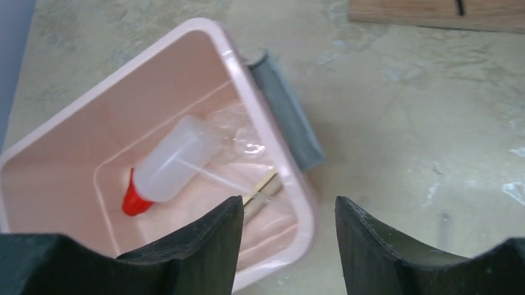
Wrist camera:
Is the bottle leftwards compared to the claw?
Yes
Tell me whether the smooth pink plastic bin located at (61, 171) is left or right of the end effector.
left
I'd like the distance from the camera to the smooth pink plastic bin. Use cm.
35.8
how far forward must the claw go to be level with the bottle
Use cm.
16.4
